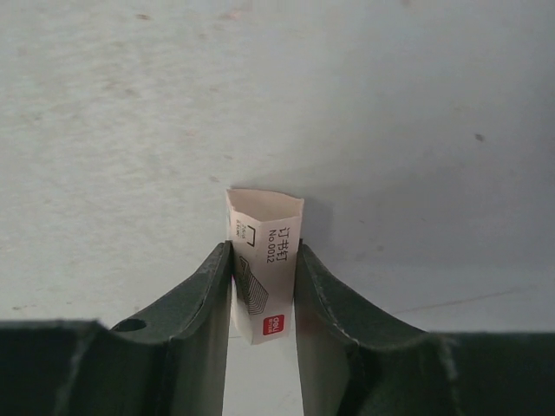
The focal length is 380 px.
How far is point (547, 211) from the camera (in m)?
0.137
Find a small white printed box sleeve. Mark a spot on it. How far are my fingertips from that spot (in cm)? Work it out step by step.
Where the fingertips would meet: pixel (262, 250), depth ≈ 14.9 cm
Small white printed box sleeve: pixel (267, 227), depth ≈ 12.4 cm
Forward = object depth − fingertip depth = 12.4 − 14.9 = -2.5 cm
Right of the fingertips ≈ 0.2 cm
Down from the fingertips ≈ -1.0 cm
Distance = √(forward² + right² + down²) = √((-2.5)² + 0.2² + (-1.0)²) = 2.7 cm
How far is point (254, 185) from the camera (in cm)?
14.2
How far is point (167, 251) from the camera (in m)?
0.157
